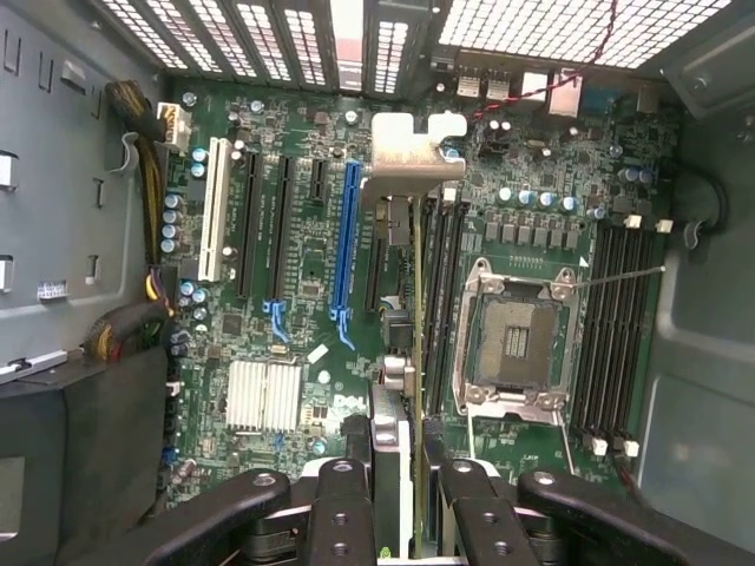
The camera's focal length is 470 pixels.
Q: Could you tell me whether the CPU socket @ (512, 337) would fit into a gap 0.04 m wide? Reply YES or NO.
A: NO
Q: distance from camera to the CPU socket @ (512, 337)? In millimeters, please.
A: about 300 mm
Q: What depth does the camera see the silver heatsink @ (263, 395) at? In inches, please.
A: about 11.5 in
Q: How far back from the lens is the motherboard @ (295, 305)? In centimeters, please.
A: about 29.5 cm
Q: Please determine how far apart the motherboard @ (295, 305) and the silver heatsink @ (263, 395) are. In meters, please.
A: about 0.060 m
